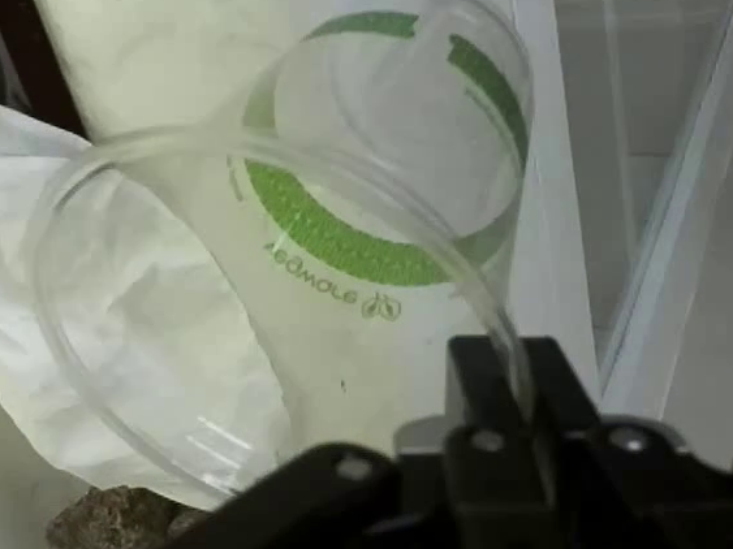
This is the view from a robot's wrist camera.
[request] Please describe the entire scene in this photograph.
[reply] A clear plastic cup with a green band and printed lettering is seen close up, with the black parts of a gripper at its rim. Crumpled white paper lies to the left, with a rough brown item beneath its lower edge. The surface behind the cup is pale, and clear panel-like edges appear on the right.
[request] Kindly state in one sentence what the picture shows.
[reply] The picture shows a black gripper at the rim of a transparent cup, with wrinkled white paper beside it.
[request] Is the surface at x=524, y=475 or the surface at x=388, y=26 the nearer one?
[reply] The surface at x=524, y=475.
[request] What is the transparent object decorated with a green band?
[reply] A clear plastic cup.
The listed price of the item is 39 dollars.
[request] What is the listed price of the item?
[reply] The listed price of the item is 39 dollars.
